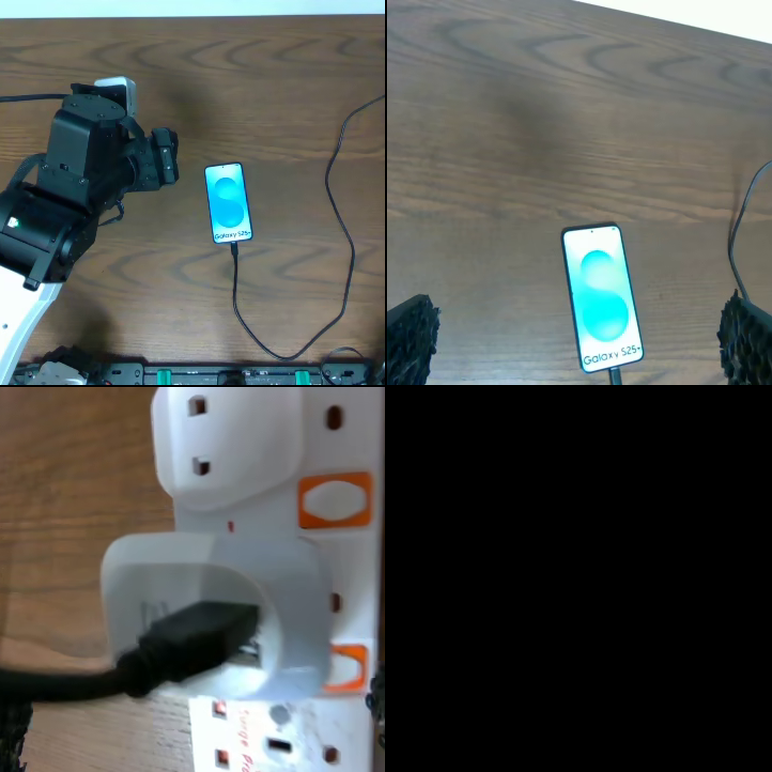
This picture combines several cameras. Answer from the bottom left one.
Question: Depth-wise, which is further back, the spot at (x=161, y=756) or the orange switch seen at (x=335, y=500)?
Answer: the spot at (x=161, y=756)

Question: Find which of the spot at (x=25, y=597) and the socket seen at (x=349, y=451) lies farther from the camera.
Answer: the spot at (x=25, y=597)

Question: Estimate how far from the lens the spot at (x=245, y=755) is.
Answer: 13 cm

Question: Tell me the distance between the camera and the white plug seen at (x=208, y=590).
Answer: 9 cm

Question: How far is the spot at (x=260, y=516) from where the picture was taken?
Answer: 11 cm

